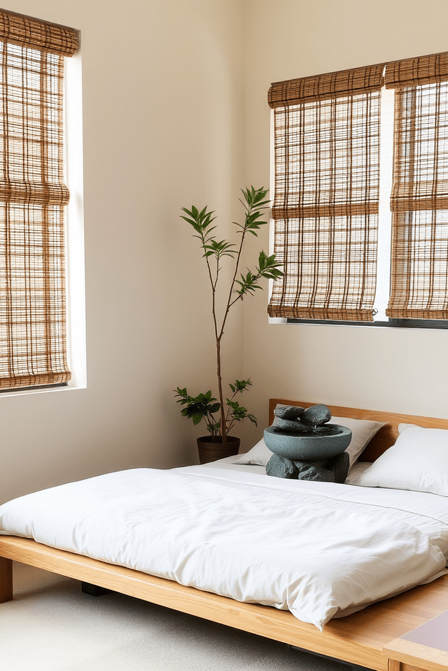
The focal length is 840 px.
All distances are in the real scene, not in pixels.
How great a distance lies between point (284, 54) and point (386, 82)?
71 centimetres

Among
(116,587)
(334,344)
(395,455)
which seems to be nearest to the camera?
(116,587)

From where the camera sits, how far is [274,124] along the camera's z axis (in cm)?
480

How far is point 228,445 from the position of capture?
4467 millimetres

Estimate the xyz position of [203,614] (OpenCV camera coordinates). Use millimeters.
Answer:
(-64, 889, 2644)

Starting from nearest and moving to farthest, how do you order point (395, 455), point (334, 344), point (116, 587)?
point (116, 587), point (395, 455), point (334, 344)

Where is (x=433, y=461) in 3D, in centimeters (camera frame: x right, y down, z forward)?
(92, 55, 366)

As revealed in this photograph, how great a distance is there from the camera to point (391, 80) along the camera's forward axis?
428 centimetres

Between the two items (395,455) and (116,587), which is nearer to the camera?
(116,587)

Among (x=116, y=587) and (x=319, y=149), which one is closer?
(x=116, y=587)

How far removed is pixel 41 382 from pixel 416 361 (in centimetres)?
185

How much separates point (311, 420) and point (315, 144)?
1588 millimetres

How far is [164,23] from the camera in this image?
175 inches

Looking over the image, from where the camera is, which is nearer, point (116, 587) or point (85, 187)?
point (116, 587)

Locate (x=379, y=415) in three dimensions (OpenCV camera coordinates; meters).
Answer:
(0.80, 0.41, 4.33)

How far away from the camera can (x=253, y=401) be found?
492 cm

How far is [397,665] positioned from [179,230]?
2873 mm

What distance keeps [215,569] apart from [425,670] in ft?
2.46

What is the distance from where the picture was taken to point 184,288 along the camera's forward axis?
4.60 metres

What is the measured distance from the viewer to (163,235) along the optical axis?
447cm

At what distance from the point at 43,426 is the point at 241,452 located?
1356mm

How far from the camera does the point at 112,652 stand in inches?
111

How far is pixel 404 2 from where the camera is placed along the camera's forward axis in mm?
4235
